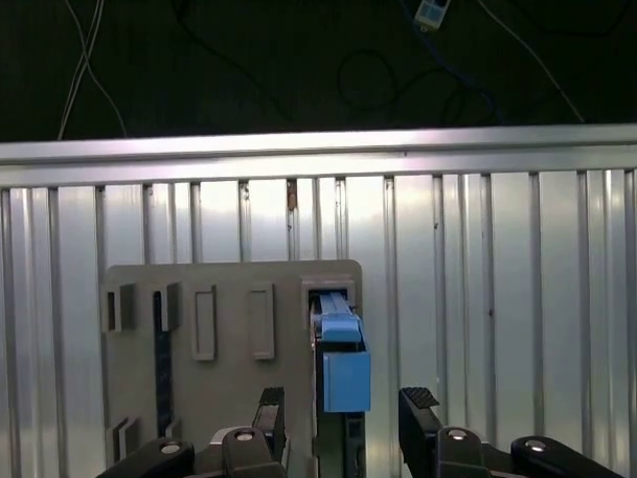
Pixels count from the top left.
Between the holder at 226,293 and the disk at 340,356, the one closer to the camera is the disk.
The distance between the camera and the point at 210,101 comes out to 1190 mm.
Between the point at 450,64 and the point at 508,225, the lens is nearest to the point at 508,225.
Relative to the camera, the point at 8,311 sits at a depth of 342 mm.
From where the picture was taken, the point at 529,154 is about 339 mm away.
The point at 133,345 lies at roughly 333 mm from the camera.
